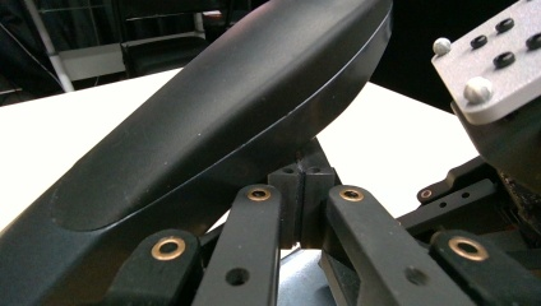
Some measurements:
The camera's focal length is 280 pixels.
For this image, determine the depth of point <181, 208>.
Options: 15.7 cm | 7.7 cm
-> 7.7 cm
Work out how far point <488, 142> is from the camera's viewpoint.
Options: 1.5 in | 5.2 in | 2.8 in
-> 2.8 in
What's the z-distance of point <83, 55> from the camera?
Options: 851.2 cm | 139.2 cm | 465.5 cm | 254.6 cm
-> 139.2 cm
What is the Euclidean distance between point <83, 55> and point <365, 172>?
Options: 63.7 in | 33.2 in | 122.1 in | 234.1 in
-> 63.7 in
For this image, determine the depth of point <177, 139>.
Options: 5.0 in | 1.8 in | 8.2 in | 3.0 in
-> 3.0 in
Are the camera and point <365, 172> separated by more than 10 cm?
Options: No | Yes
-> Yes
